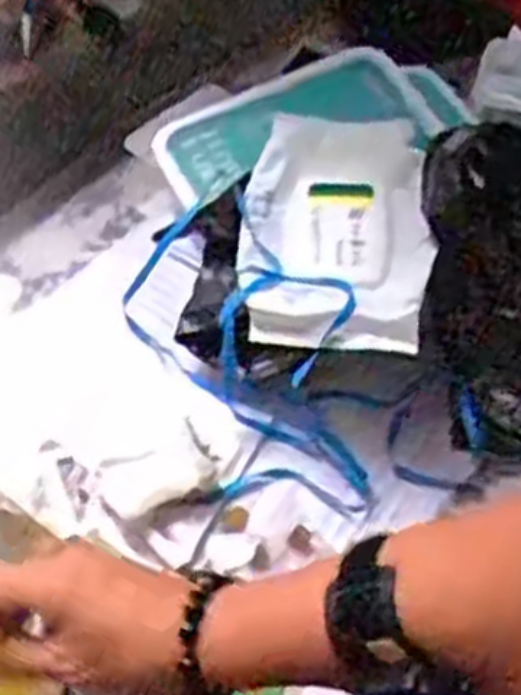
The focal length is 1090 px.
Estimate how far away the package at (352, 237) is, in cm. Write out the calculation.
Opposite edges: (337, 122), (337, 349)
Real span ~ 14.7 cm
Apparent span = 349 - 122 = 227 px
Distance from the camera = focal length * real span / apparent span = 1090 * 14.7 / 227 = 70.6 cm
